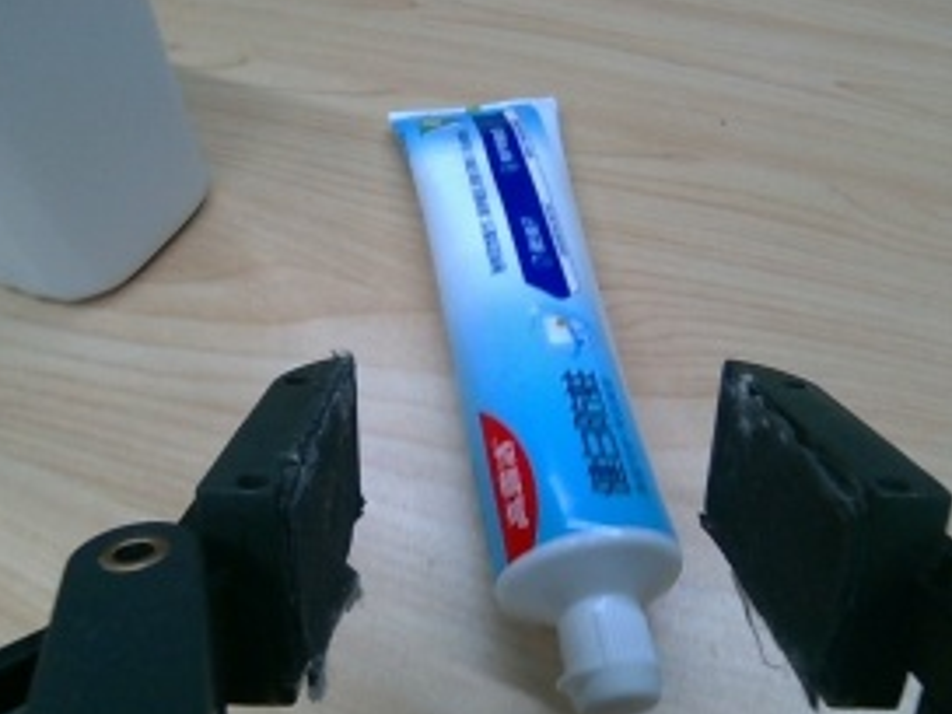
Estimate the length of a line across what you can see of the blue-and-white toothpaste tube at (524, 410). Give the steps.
True size ≈ 3.5 cm
Edges: (465, 424), (622, 389)
Size in the image = √((622 − 465)² + (424 − 389)²) = 161 px
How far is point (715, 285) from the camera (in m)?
0.224
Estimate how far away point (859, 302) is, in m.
0.219
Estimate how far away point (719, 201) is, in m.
0.245
